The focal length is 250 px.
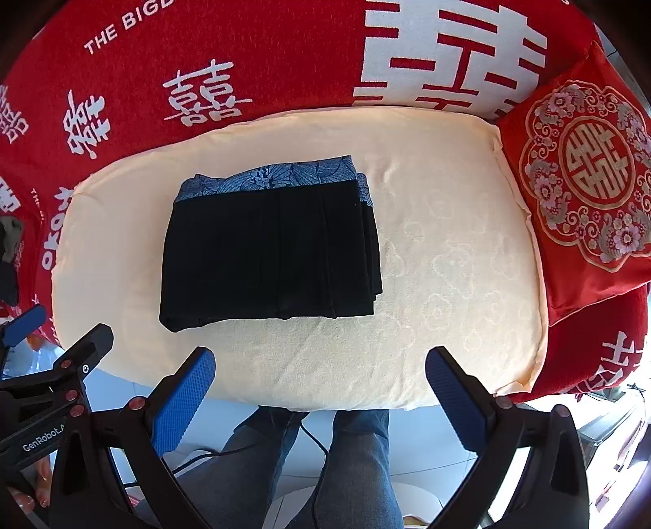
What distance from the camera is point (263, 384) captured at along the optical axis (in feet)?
1.137

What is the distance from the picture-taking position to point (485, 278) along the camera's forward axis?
1.069 feet

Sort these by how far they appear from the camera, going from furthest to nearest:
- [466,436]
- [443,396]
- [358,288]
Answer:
[358,288] > [443,396] > [466,436]

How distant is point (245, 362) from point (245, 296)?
0.413 feet

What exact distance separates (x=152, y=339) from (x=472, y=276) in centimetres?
54.8

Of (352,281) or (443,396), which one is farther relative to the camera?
(352,281)

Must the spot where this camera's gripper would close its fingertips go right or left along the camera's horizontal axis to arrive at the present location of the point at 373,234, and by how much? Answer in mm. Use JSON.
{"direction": "right", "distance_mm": 63}

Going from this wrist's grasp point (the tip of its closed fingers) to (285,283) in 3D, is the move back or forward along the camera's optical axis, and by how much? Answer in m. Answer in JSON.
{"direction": "forward", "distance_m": 0.148}

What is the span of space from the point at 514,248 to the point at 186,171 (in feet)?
2.044

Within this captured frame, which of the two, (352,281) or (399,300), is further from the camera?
(399,300)

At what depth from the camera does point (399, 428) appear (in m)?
0.758

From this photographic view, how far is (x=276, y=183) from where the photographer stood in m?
0.302

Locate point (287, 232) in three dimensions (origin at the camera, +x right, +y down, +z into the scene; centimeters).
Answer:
(-3.9, -5.2, 28.9)

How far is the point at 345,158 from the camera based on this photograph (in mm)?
289

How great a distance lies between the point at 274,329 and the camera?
347mm

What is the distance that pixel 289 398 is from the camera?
351 millimetres

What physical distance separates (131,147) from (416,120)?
0.635m

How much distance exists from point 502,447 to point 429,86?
487 mm

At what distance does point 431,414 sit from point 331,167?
2.906 feet

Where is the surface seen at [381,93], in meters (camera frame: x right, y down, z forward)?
(0.107, -0.324, 0.347)

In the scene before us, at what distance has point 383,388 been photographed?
1.081ft

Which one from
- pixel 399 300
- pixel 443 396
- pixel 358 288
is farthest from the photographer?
pixel 399 300

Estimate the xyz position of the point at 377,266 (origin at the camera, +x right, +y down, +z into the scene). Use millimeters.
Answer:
(70, -13, 300)

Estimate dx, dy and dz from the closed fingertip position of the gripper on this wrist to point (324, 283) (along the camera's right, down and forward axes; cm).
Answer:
(0.3, -3.0, 14.2)

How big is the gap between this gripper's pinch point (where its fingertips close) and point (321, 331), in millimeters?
212

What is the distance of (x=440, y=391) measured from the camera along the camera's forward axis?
92mm

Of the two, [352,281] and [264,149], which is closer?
[352,281]
